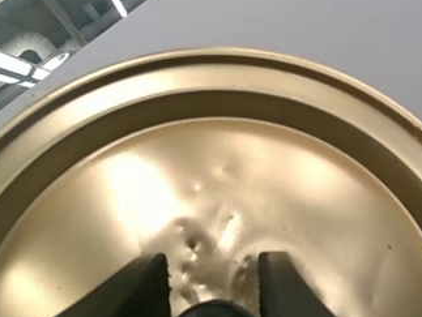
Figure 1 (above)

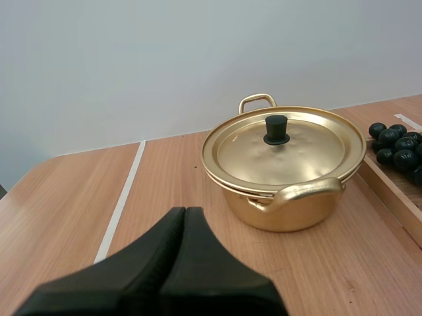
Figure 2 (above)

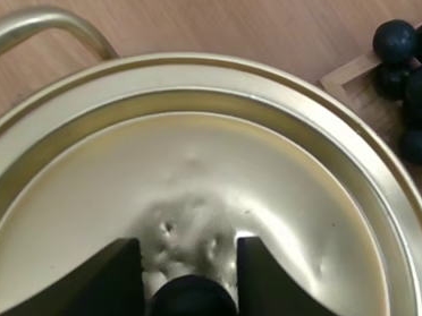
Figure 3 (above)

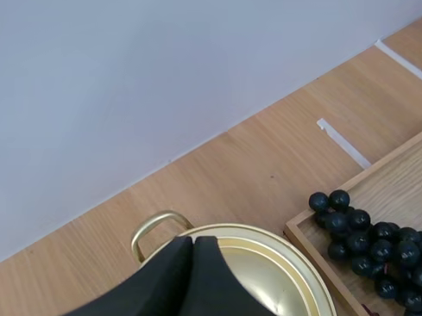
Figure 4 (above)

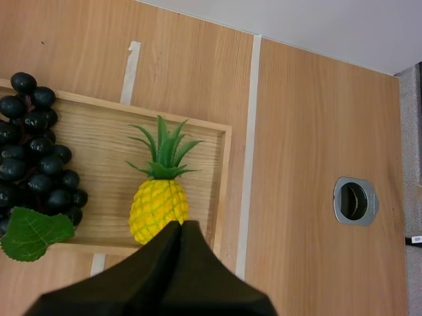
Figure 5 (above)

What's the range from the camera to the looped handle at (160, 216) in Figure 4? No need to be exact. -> 28 centimeters
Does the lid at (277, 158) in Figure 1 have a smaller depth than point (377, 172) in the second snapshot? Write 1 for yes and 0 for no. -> 1
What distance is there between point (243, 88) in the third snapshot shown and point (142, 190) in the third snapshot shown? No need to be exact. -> 5 centimeters
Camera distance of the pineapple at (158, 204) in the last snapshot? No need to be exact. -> 23 centimeters
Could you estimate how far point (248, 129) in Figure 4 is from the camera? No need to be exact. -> 43 centimeters
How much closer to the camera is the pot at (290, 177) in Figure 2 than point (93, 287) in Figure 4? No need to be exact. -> 12 centimeters
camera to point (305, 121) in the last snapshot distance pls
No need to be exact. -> 37 centimeters
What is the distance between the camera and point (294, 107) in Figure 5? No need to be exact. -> 37 centimeters
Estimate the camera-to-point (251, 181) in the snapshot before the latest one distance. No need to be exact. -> 39 centimeters
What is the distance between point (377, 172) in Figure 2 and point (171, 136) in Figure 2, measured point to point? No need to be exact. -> 35 centimeters
